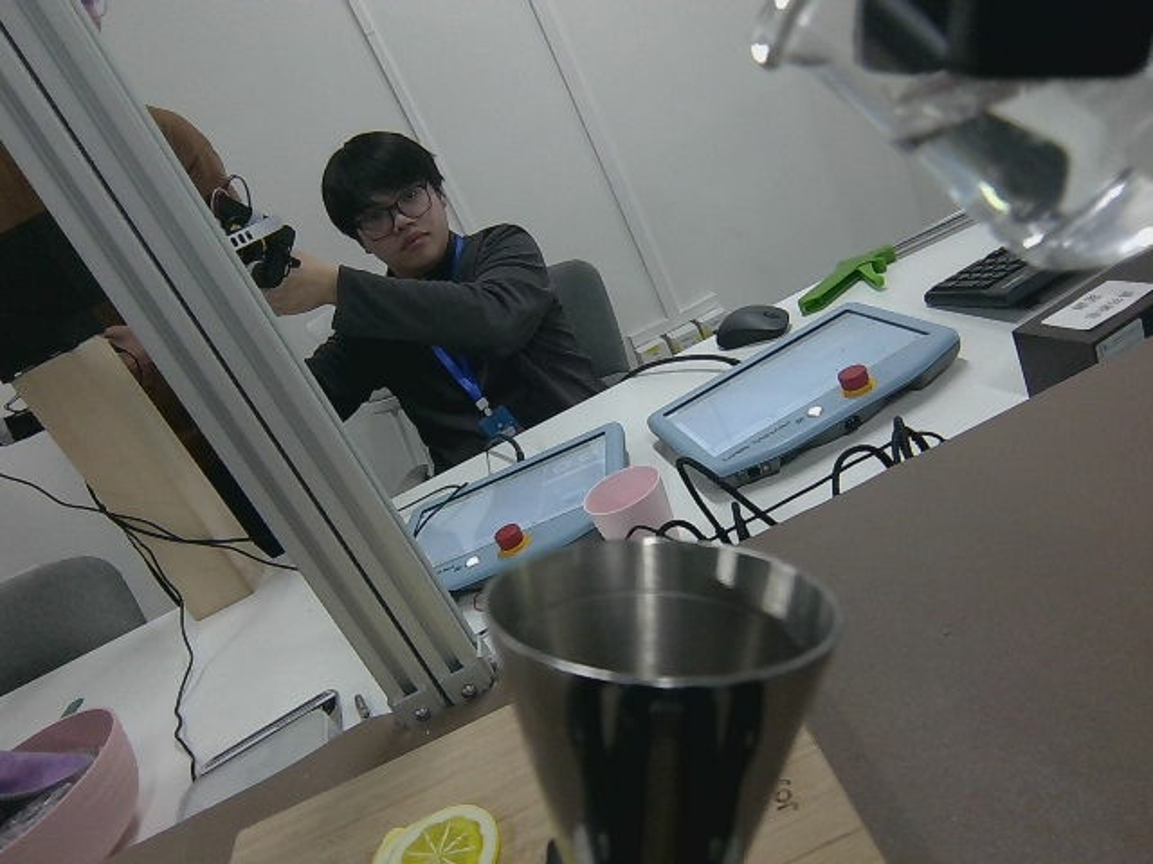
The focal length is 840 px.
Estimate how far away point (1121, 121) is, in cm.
12.6
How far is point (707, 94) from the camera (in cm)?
228.1
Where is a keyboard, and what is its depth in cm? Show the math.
Pixel: (998, 279)
Opposite edges: (946, 278), (1058, 278)
Size in the image = 1058 − 946 = 112 px
Real size ≈ 12.2 cm
Distance from the camera = focal length × real size / size in the image = 840 × 12.2 / 112 = 91.5 cm
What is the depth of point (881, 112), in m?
0.15
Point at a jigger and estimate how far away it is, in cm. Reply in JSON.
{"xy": [662, 661], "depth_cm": 17.2}
